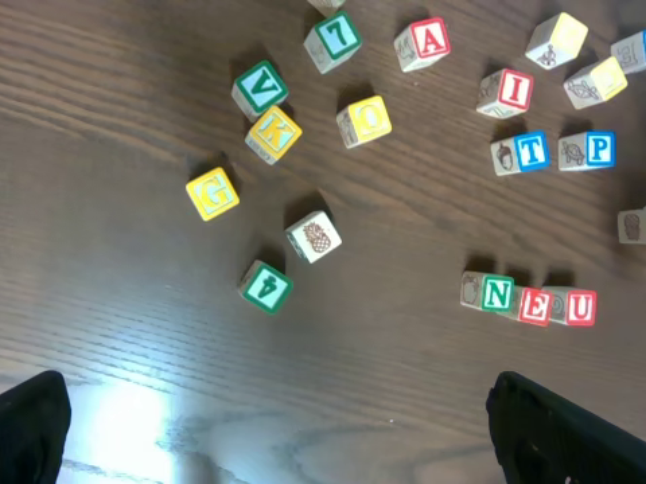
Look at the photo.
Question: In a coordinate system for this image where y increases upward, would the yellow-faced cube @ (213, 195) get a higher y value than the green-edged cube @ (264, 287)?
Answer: yes

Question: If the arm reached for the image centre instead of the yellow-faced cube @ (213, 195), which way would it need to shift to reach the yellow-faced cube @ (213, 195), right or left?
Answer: left

